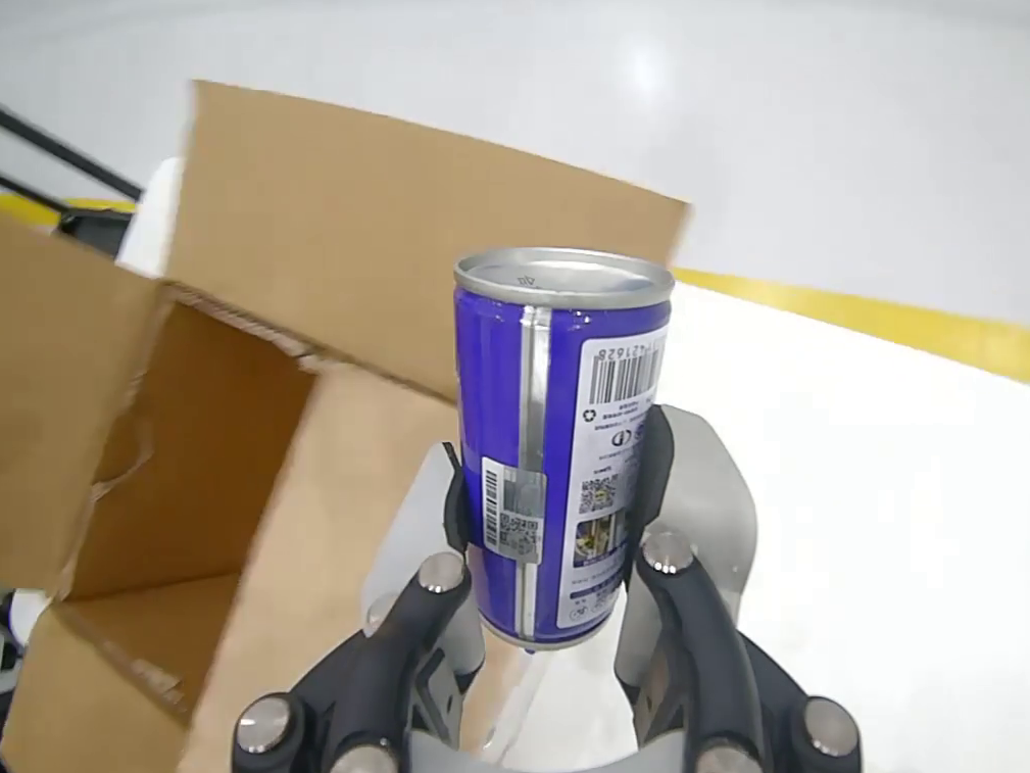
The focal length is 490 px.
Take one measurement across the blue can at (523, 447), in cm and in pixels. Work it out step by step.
Physical size ≈ 3.7 cm
Endpoints: (461, 445), (639, 451)
Size in pixels = √((639 - 461)² + (451 - 445)²) = 178 px
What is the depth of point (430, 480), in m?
0.110
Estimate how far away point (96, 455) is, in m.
0.311
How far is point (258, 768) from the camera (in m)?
0.064
